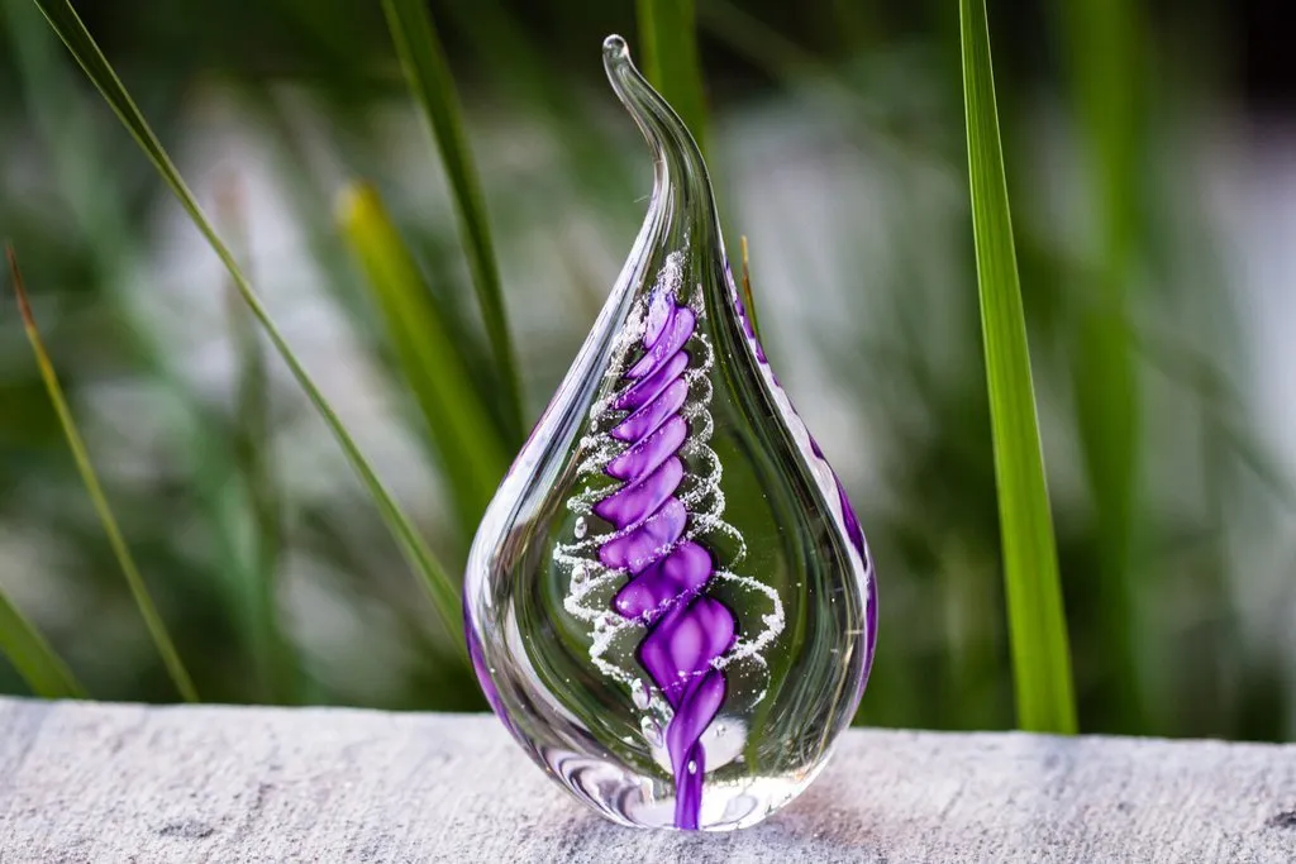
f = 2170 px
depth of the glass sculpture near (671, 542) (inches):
15
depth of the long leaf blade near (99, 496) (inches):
17
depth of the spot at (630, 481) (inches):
15
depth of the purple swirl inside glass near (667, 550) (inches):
15
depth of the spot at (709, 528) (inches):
15
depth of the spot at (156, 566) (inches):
24
